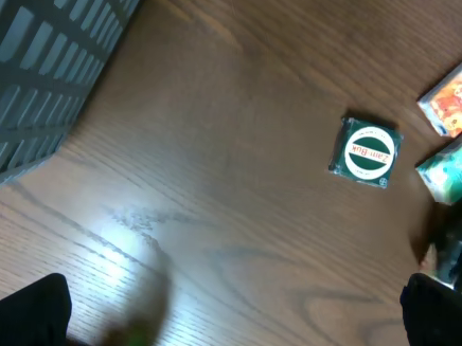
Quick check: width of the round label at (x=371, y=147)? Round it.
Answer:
The estimated width of the round label at (x=371, y=147) is 0.05 m.
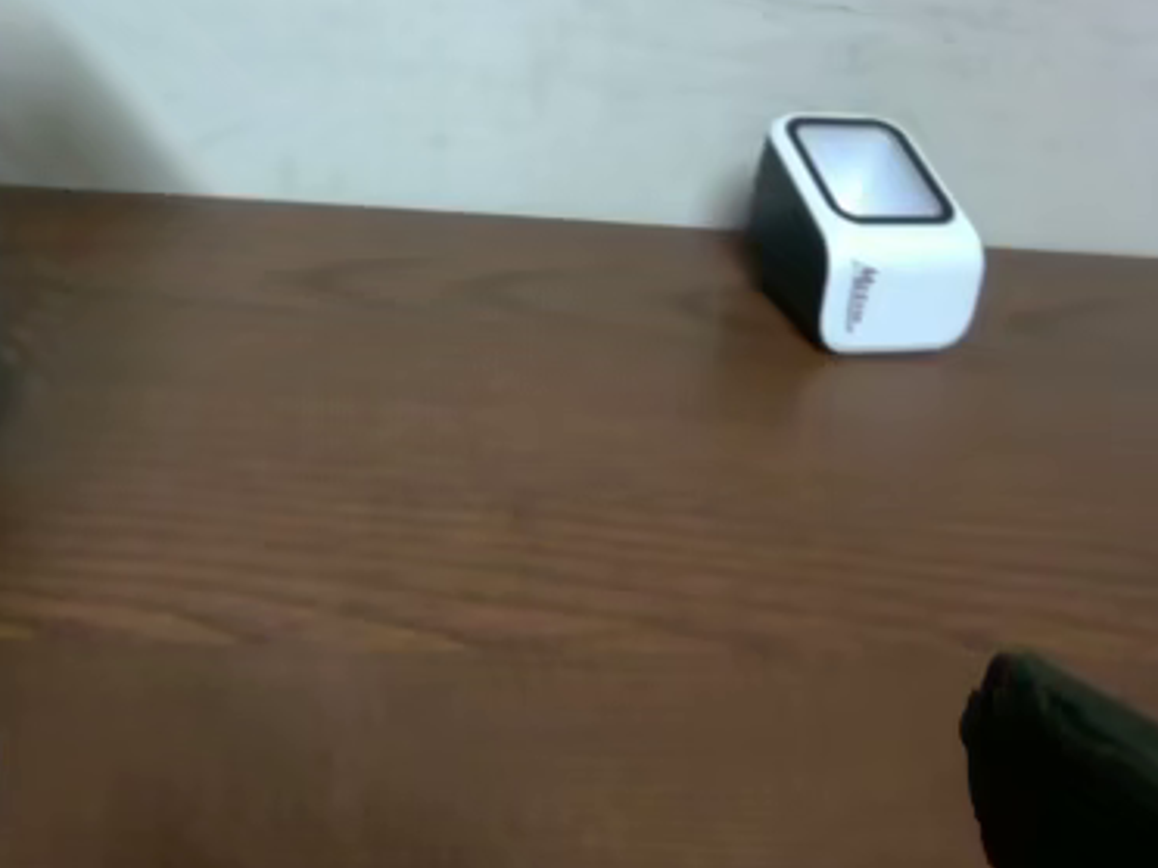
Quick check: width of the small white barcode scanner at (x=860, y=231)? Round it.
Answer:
The estimated width of the small white barcode scanner at (x=860, y=231) is 0.12 m.
